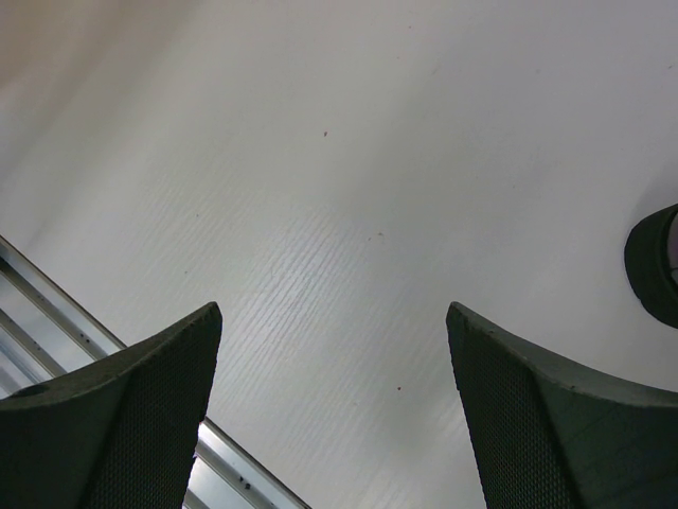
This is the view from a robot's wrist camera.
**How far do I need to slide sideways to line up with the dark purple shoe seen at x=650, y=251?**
17.1 centimeters to the right

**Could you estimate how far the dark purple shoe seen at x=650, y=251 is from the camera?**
22.0 centimeters

